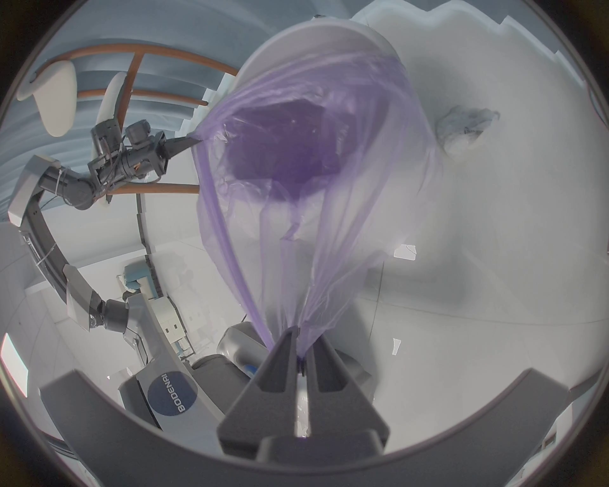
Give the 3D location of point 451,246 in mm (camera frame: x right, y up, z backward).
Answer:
(295, -4, -257)

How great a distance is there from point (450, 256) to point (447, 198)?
0.380ft

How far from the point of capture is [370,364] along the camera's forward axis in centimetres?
41.9

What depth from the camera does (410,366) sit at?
345mm

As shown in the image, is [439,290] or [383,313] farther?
[383,313]

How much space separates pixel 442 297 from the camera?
28.0 cm

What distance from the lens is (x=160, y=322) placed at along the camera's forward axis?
1661mm

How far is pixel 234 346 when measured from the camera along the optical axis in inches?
13.53

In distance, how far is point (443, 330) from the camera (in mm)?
284

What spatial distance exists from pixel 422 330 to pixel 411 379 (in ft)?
0.664

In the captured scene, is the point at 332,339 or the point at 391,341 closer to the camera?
the point at 391,341

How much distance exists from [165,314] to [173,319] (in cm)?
13.6

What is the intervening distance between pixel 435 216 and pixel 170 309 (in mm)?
2820

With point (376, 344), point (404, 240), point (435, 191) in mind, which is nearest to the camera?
point (435, 191)

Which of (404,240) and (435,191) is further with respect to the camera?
(404,240)

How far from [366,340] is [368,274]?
0.209 meters

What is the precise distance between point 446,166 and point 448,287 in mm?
247

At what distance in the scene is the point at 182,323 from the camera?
6.241 ft

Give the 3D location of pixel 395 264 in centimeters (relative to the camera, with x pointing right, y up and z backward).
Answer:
(20.2, -4.3, -33.0)

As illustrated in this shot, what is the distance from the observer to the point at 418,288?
30.9 centimetres

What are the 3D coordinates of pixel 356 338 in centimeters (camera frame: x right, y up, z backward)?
(15.5, -27.7, -43.0)

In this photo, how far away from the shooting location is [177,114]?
52.3 centimetres

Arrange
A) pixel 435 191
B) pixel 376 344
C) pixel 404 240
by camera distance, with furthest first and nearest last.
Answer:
pixel 376 344, pixel 404 240, pixel 435 191
